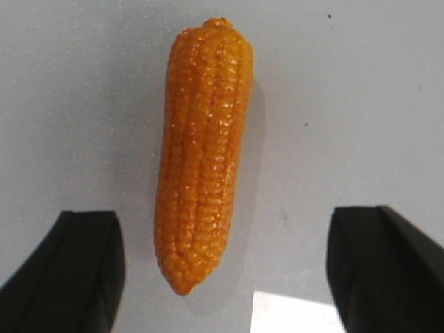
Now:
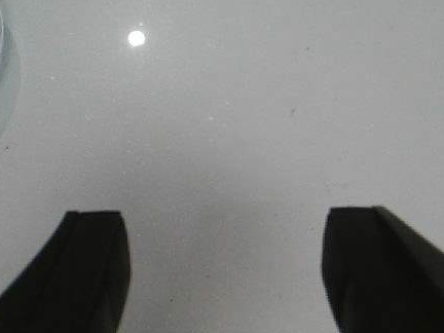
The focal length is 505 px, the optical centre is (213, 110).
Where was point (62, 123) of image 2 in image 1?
out of view
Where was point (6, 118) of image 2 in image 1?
out of view
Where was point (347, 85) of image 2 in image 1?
[356, 179]
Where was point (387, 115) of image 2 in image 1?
hidden
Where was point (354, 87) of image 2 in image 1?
[364, 182]
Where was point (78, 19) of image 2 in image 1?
out of view
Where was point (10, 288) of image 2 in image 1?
on the gripper
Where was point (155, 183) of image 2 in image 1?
hidden
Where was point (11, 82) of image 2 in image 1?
out of view
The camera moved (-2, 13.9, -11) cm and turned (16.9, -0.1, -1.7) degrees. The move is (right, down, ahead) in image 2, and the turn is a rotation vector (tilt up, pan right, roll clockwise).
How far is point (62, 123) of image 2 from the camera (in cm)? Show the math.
Same point in image 1: out of view, so can't triangulate
Depth by eye ≈ 35.6 cm
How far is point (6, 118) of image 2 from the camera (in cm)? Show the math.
Same point in image 1: out of view, so can't triangulate
Depth by eye ≈ 35.8 cm
